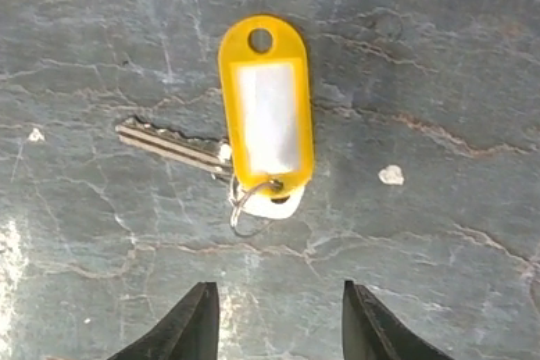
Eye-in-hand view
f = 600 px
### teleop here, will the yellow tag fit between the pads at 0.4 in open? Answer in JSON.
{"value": false}

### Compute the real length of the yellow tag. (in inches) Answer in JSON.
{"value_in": 2}

